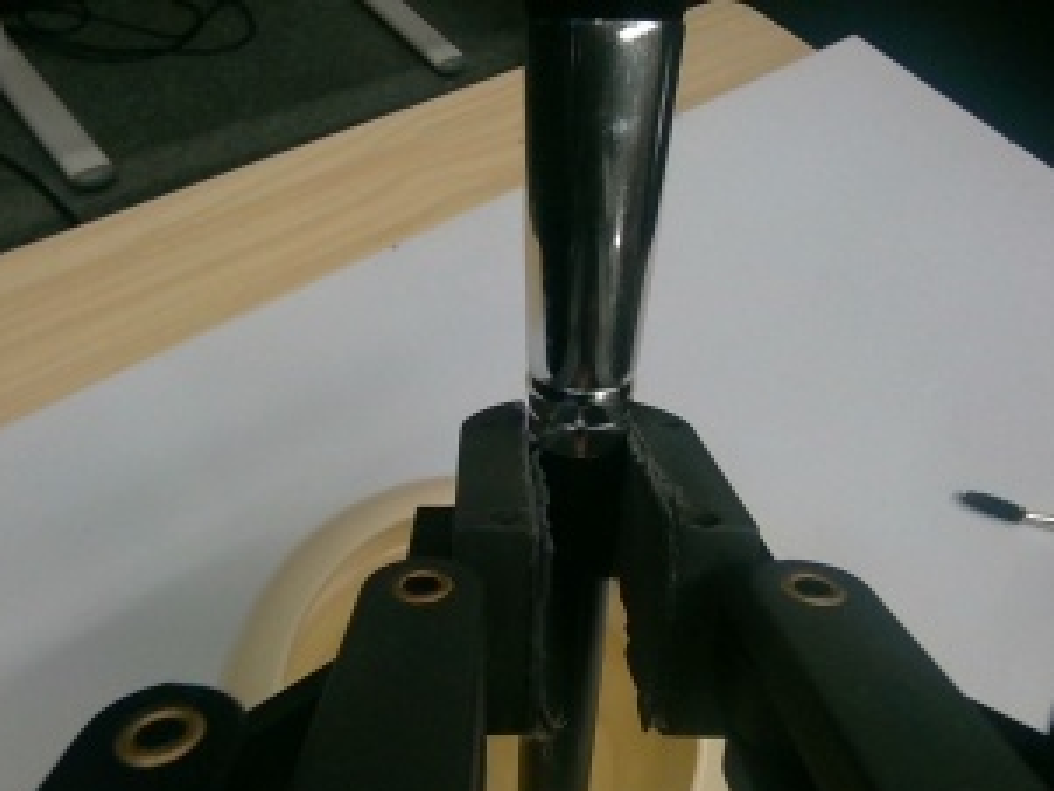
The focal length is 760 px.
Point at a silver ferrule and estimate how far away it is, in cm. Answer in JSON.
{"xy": [600, 61], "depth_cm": 7.2}
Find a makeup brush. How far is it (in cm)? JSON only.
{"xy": [1003, 509], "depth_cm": 31.1}
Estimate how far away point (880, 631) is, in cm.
6.5
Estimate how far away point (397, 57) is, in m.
1.474
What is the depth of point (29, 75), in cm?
123.2
